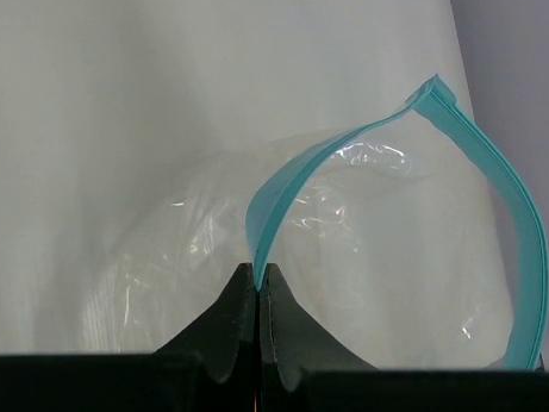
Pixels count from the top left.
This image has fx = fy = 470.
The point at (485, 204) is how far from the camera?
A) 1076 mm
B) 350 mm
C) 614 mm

C

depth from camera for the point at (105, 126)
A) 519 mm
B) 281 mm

B

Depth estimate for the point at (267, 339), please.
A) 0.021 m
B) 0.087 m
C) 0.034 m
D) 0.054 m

B

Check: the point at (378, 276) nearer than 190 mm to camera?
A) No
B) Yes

A

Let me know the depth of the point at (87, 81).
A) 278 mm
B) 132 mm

A

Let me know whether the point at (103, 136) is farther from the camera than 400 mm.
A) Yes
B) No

B

